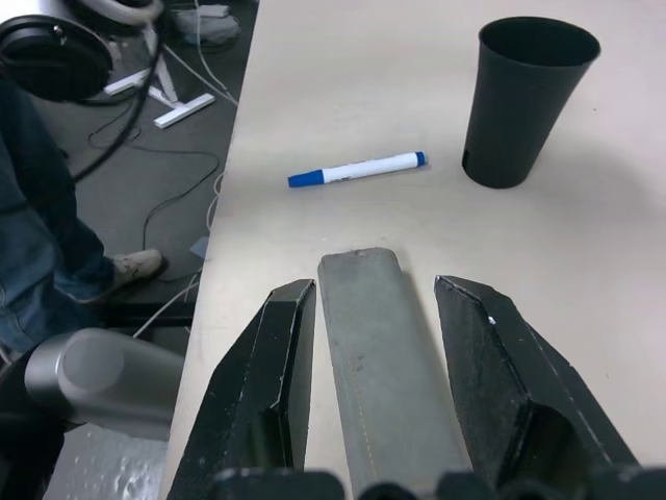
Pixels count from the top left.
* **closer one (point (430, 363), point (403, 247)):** point (430, 363)
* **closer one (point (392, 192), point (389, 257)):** point (389, 257)
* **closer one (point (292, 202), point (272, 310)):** point (272, 310)
